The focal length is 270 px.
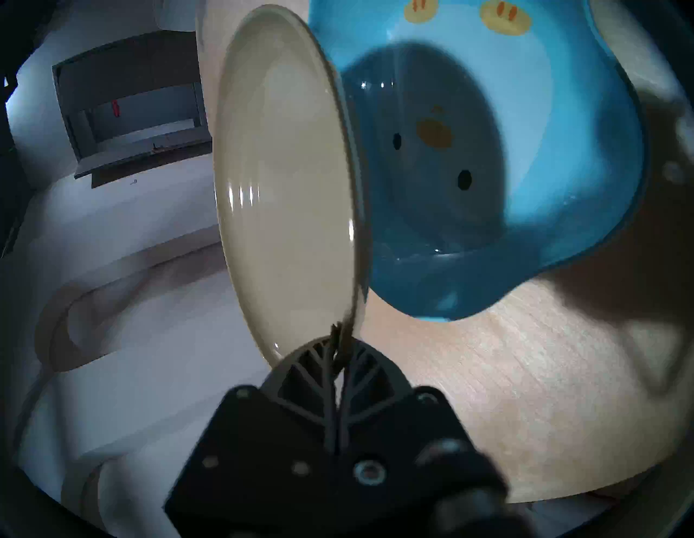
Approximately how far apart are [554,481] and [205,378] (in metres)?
1.422

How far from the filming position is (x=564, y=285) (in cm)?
14.6

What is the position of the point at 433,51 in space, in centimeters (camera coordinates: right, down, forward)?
(5.5, -12.7, 13.6)

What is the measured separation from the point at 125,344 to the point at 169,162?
2.635m

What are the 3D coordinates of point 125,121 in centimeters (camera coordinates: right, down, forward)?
(-407.8, -276.7, 417.2)

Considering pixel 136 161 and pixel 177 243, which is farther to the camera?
pixel 136 161

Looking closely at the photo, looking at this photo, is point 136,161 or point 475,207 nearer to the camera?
point 475,207

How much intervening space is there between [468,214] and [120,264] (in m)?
2.360

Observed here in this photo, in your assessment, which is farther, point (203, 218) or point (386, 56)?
point (203, 218)

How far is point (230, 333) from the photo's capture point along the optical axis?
142.5 cm

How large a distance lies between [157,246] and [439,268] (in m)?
2.239

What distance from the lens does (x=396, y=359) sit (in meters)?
0.352

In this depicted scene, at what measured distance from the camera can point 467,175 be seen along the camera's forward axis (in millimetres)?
151

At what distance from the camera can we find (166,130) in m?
4.665

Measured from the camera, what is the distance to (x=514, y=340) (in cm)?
18.9

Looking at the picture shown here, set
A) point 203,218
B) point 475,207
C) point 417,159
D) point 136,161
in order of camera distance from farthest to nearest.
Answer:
1. point 136,161
2. point 203,218
3. point 417,159
4. point 475,207

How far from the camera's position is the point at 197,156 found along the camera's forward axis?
3278 millimetres

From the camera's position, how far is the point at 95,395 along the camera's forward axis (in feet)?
3.559

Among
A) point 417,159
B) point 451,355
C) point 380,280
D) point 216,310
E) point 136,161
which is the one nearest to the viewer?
point 417,159

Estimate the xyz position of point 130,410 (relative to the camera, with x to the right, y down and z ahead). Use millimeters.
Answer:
(-1016, 695, 1075)

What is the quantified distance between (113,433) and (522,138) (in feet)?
5.508

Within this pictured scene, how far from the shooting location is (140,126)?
440.3cm

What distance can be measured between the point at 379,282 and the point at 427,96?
0.131 metres
